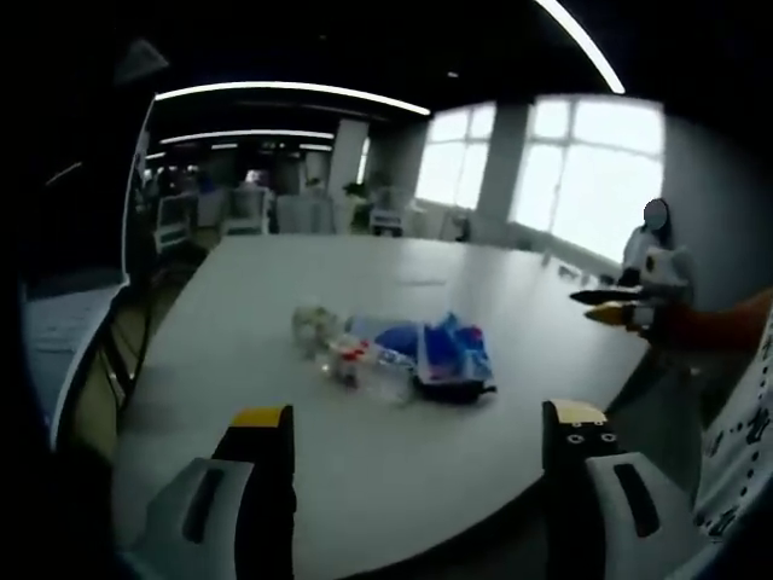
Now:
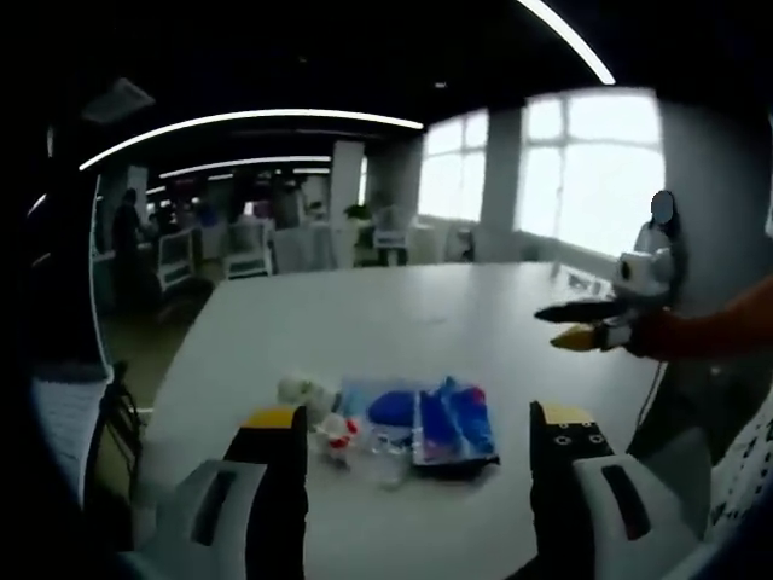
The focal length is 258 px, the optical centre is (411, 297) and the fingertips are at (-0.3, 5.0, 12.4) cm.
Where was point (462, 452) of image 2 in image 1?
[464, 373]
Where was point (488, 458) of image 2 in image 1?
[486, 386]
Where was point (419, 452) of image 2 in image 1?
[425, 371]
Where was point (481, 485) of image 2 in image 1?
[480, 409]
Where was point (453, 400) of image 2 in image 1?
[454, 334]
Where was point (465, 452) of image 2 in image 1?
[467, 372]
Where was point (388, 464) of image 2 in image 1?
[394, 384]
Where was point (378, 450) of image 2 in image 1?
[388, 363]
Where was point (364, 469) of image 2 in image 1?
[371, 387]
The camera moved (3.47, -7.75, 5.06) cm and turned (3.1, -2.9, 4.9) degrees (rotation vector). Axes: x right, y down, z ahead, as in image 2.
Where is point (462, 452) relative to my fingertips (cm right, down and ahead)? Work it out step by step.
Same point in image 1: (464, 373)
Lens distortion: too large to triangulate
Depth by eye ≈ 26.6 cm
Right of the camera ≈ 6.2 cm
Down from the camera ≈ 18.7 cm
Offset = (right, down, depth) - fingertips = (6.2, 18.7, 26.6) - (-0.3, 5.0, 12.4) = (6.5, 13.7, 14.2) cm
Between the fingers? no
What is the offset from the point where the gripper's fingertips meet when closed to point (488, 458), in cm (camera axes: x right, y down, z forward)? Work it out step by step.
Same point in image 1: (486, 386)
Lens distortion: too large to triangulate
Depth by eye ≈ 26.2 cm
Right of the camera ≈ 9.5 cm
Down from the camera ≈ 19.8 cm
Offset = (right, down, depth) - fingertips = (9.5, 19.8, 26.2) - (-0.3, 5.0, 12.4) = (9.8, 14.8, 13.8) cm
Between the fingers? no
